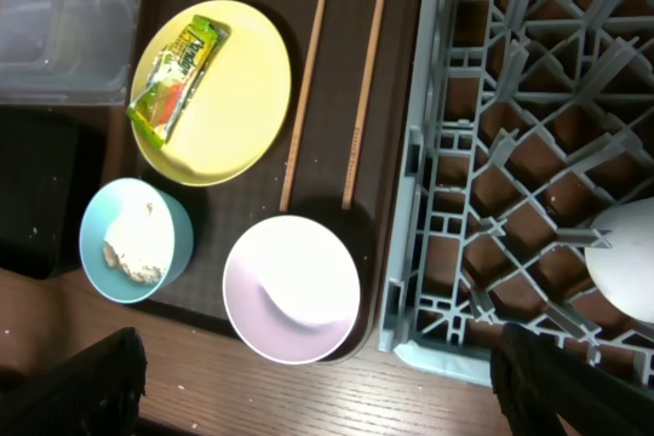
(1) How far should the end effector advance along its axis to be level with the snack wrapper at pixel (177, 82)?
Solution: 350 mm.
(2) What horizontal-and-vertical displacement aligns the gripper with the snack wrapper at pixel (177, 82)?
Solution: Left: 141 mm, then up: 29 mm.
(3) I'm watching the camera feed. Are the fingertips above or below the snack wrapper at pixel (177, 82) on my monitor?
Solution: Below.
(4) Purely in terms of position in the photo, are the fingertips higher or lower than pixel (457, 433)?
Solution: Higher.
